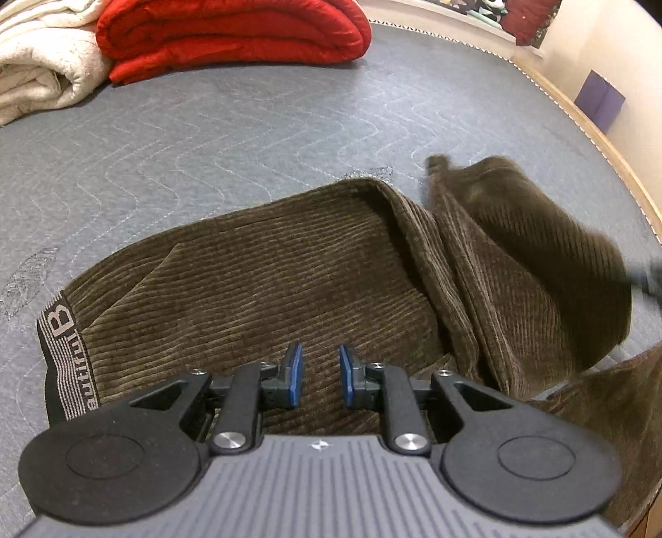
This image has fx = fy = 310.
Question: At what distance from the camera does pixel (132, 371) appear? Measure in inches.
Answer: 7.8 inches.

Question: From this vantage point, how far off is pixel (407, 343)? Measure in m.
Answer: 0.234 metres.

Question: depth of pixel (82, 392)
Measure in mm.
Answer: 175 millimetres.

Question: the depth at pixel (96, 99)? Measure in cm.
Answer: 42.4 centimetres.

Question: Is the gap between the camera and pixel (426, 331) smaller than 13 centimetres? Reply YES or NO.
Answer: NO.

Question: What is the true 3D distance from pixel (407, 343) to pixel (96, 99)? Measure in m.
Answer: 0.705 metres.

